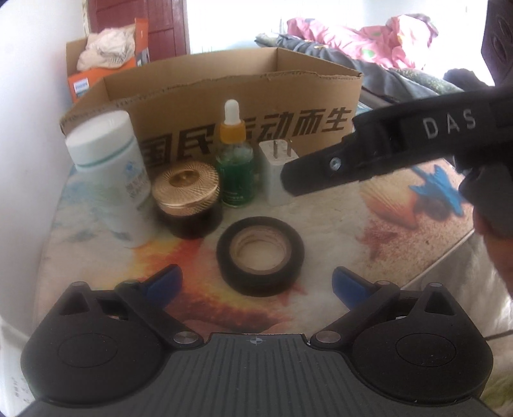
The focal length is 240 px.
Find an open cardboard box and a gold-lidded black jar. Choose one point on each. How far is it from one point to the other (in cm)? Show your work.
Open cardboard box: pixel (256, 106), depth ≈ 19.0 cm
Gold-lidded black jar: pixel (188, 199), depth ≈ 16.5 cm
Offset in the image plane ≈ 9.3 cm
Depth offset = 19.0 - 16.5 = 2.5 cm
Straight-line distance = √(offset in the image plane² + depth offset²) = √(9.3² + 2.5²) = 9.6 cm
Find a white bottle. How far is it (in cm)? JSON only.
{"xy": [109, 167], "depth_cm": 12.9}
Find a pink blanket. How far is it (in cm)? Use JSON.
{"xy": [353, 35], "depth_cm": 72.6}
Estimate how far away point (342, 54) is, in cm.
61.8
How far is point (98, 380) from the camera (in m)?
0.03
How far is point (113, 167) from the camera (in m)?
0.13
